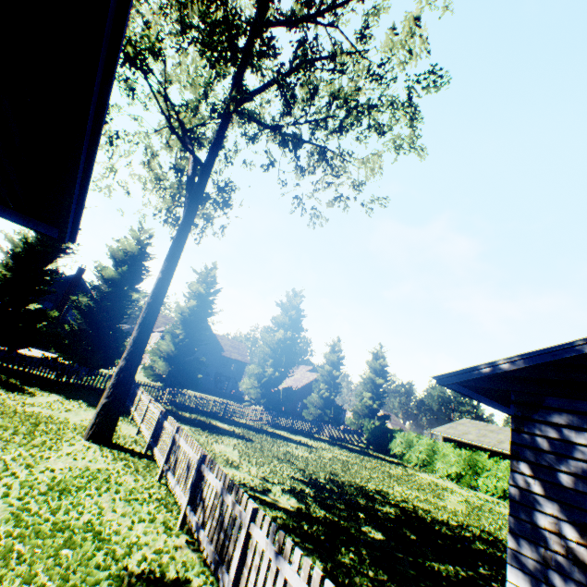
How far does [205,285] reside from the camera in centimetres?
2590

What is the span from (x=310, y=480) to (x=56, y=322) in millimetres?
44424

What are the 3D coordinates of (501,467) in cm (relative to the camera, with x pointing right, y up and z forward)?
(1587, -1328, 2265)

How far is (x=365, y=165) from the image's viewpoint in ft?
54.0

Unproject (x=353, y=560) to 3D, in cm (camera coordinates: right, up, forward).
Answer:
(138, -618, 685)

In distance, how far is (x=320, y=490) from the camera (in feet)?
37.9

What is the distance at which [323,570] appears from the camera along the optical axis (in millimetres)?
6075

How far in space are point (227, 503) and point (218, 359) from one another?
47362 millimetres

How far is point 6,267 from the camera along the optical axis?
59.8ft

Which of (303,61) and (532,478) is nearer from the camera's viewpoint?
(532,478)

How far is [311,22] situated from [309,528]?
16556mm

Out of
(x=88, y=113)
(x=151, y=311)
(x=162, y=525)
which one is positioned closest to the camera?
(x=88, y=113)

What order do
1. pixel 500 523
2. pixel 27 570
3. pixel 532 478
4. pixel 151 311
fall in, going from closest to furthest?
1. pixel 27 570
2. pixel 532 478
3. pixel 151 311
4. pixel 500 523

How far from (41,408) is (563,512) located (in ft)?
53.1

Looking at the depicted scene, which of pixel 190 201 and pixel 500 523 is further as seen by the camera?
pixel 500 523

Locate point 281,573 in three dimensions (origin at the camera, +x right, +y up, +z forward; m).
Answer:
(-0.15, -3.44, 3.64)

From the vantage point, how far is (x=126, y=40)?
12.5 m

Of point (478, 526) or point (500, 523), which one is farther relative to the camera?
point (500, 523)

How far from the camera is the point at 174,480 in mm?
7272

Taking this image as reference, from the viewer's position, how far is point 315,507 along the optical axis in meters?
9.71

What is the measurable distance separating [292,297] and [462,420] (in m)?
23.5

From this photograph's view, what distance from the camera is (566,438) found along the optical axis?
4.93 metres

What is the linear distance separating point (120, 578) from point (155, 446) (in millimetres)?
5766
